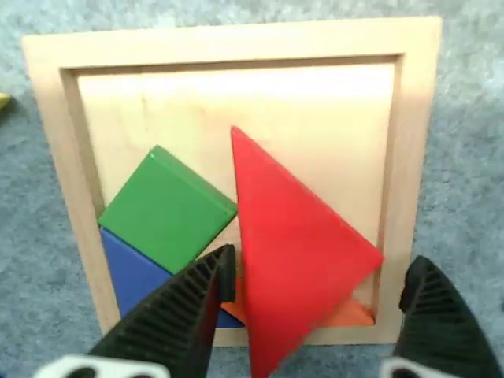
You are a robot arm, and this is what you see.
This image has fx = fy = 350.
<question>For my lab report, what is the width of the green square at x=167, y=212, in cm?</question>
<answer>Around 3.4 cm, I'd say.</answer>
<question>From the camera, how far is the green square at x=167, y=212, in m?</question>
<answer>The camera is 0.121 m from the green square at x=167, y=212.</answer>
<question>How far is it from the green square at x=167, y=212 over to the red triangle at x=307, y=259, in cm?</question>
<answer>Roughly 5.0 cm in a straight line.</answer>
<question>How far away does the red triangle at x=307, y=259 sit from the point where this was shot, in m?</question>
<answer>0.118 m, roughly.</answer>
